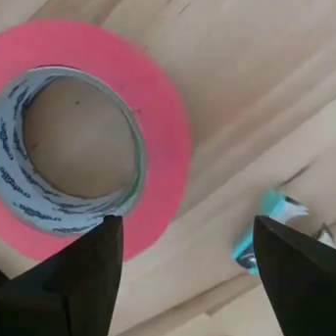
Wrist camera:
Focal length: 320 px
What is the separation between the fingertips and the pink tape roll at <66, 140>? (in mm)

Around 120 mm

